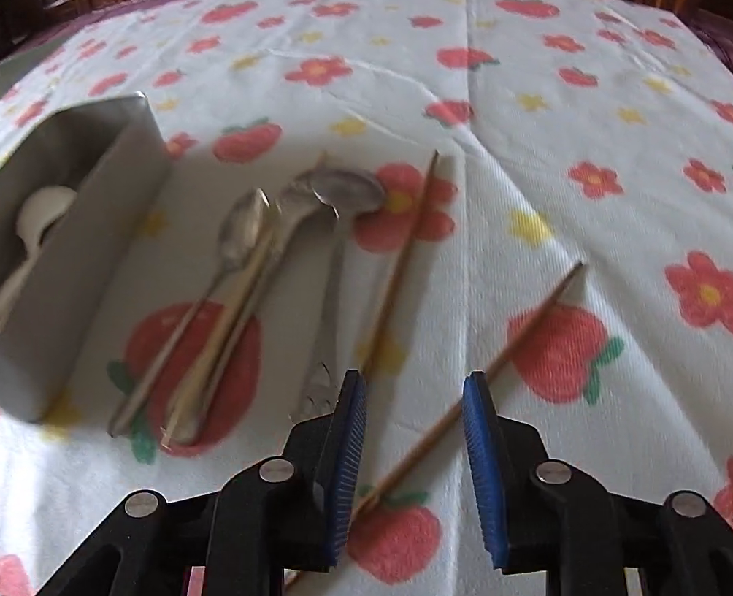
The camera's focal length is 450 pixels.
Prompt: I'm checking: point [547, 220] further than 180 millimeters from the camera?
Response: yes

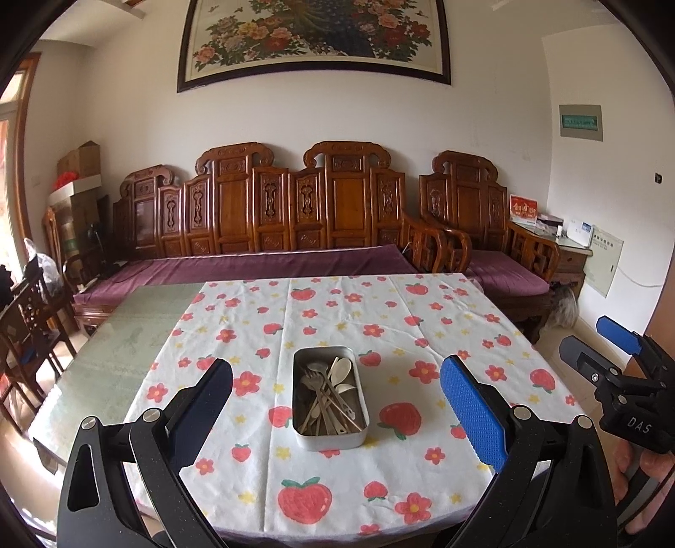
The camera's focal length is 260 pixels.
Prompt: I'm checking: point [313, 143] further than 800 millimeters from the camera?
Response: yes

